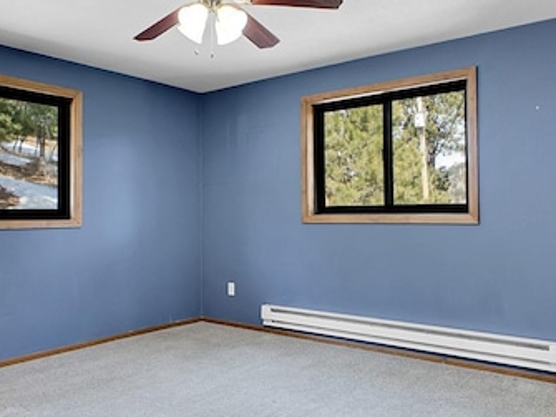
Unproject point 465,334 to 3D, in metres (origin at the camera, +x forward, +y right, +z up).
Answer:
(3.69, 1.26, -0.85)

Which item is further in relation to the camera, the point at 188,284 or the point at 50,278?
the point at 188,284

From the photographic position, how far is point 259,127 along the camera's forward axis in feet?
16.3

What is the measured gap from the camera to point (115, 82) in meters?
4.66

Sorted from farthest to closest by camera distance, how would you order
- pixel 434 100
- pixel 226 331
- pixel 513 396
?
pixel 226 331
pixel 434 100
pixel 513 396

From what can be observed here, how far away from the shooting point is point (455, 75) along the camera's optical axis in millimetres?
3811

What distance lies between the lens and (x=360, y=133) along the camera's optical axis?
447 cm

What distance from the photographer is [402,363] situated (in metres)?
3.82

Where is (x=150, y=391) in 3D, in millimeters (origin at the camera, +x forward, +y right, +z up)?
(3274, -753, -1078)

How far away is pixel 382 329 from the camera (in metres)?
4.08

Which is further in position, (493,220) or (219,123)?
(219,123)

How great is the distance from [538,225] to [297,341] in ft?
6.73

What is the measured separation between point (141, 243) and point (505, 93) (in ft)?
10.3

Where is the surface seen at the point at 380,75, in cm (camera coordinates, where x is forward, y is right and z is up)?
(421, 79, 102)

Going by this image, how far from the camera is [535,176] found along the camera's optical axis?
349cm

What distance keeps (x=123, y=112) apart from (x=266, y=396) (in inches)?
109

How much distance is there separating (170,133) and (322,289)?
202 centimetres

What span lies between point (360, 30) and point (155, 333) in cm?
303

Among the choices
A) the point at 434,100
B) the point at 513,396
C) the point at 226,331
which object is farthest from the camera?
the point at 226,331

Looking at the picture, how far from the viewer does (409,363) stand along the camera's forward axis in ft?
12.5

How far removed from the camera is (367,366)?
375cm

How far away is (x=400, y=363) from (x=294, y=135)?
2059 mm
